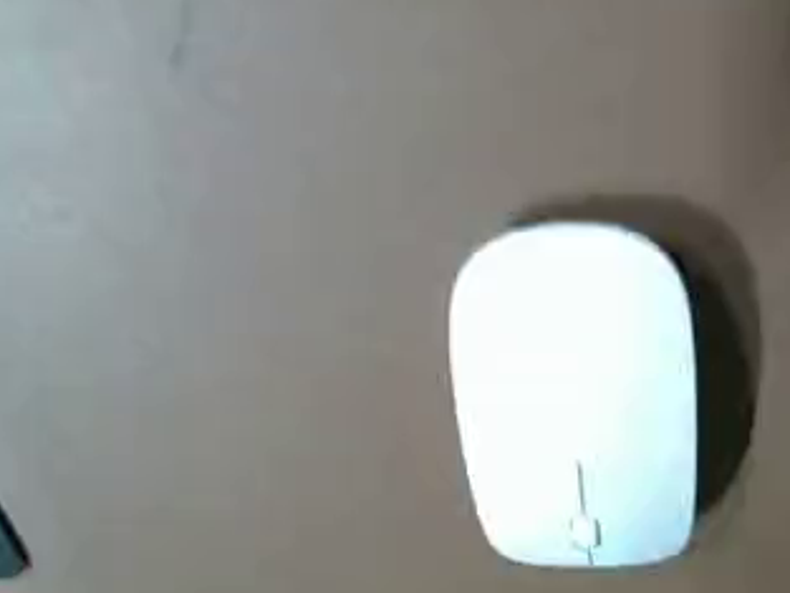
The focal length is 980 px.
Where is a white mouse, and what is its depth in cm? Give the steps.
Position in the image: (569, 316)
Edges: (455, 394), (695, 394)
Apparent size = 695 − 455 = 240 px
Real size ≈ 6.0 cm
Depth = focal length × real size / apparent size = 980 × 6.0 / 240 = 24.5 cm
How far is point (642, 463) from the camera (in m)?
0.252
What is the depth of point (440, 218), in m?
0.234
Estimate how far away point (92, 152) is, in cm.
22.8
